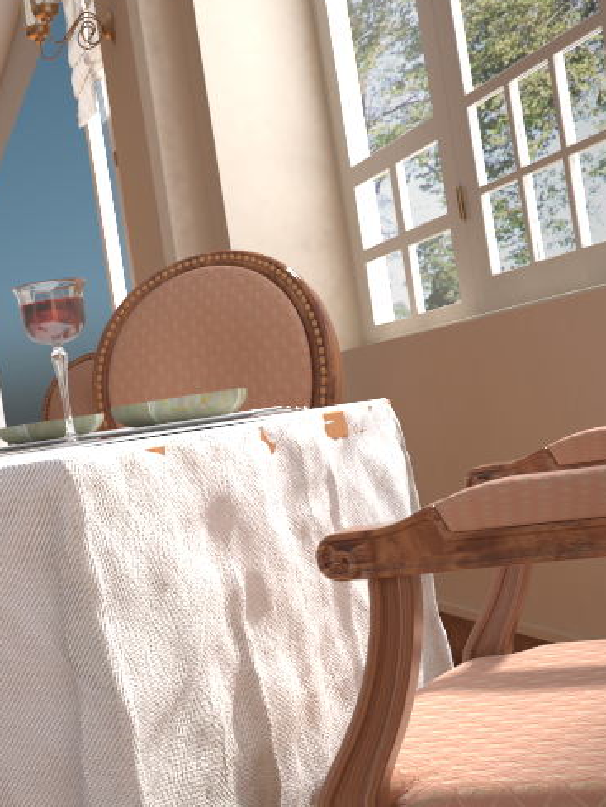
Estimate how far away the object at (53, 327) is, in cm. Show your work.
Edges: (61, 279), (67, 443)
Actual span ≈ 13.6 cm
Apparent span = sqrt((67 - 61)^2 + (443 - 279)^2) = 164 px
Focal length ≈ 1460 px
Depth = focal length * actual span / apparent span = 1460 * 13.6 / 164 = 121.1 cm
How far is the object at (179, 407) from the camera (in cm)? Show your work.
Edges: (113, 419), (245, 399)
Actual span ≈ 11.4 cm
Apparent span = sqrt((245 - 113)^2 + (419 - 399)^2) = 134 px
Depth = focal length * actual span / apparent span = 1460 * 11.4 / 134 = 124.2 cm
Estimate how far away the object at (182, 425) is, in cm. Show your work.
Edges: (93, 436), (297, 409)
Actual span ≈ 17.5 cm
Apparent span = sqrt((297 - 93)^2 + (436 - 409)^2) = 206 px
Depth = focal length * actual span / apparent span = 1460 * 17.5 / 206 = 124.0 cm
